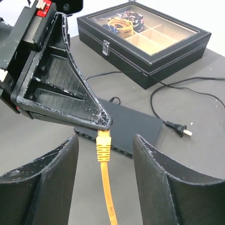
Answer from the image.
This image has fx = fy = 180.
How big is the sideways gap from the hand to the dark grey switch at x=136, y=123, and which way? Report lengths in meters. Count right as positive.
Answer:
+0.057
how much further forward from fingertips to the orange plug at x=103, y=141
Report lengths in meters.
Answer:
0.009
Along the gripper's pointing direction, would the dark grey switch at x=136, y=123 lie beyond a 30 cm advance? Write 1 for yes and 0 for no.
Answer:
0
